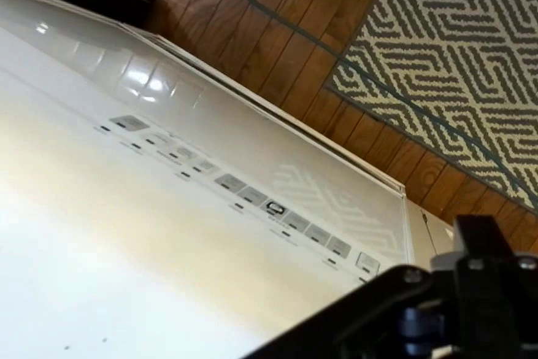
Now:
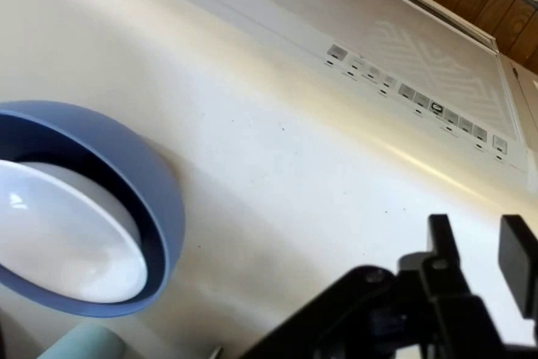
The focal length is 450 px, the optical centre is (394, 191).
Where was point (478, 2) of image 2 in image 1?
[388, 153]
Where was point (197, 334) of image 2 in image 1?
out of view
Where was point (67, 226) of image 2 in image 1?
out of view
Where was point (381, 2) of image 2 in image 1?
[267, 127]
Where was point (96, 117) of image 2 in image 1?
out of view
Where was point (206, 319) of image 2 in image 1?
out of view
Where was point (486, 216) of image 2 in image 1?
out of view
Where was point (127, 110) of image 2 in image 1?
out of view
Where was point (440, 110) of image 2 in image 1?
[282, 213]
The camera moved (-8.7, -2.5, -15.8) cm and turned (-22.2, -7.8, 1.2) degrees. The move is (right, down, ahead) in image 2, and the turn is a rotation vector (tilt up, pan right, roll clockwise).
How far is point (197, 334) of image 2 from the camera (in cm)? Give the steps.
Match in image 1: out of view, so can't triangulate
Depth: about 46.0 cm
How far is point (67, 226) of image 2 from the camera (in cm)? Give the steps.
Match in image 1: out of view, so can't triangulate
Depth: about 31.1 cm
